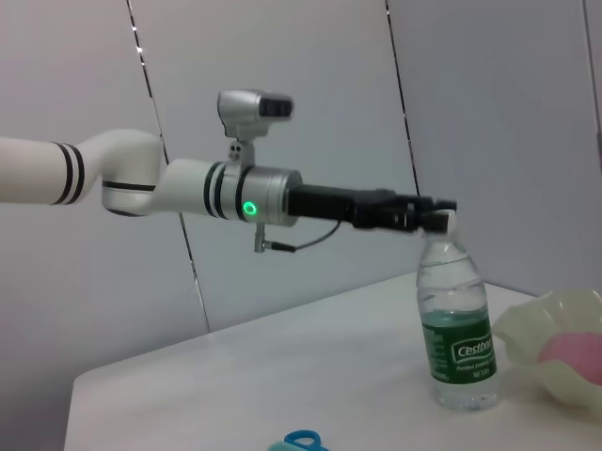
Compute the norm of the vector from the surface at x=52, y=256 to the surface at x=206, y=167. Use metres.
Around 0.379 m.
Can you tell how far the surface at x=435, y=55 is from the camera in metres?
Around 0.851 m.
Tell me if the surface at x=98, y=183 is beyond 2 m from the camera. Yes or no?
No.
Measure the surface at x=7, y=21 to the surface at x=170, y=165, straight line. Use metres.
Around 0.389 m.
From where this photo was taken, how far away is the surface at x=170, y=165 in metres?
Around 0.606 m.
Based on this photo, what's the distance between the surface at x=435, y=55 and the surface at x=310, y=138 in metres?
Around 0.230 m.
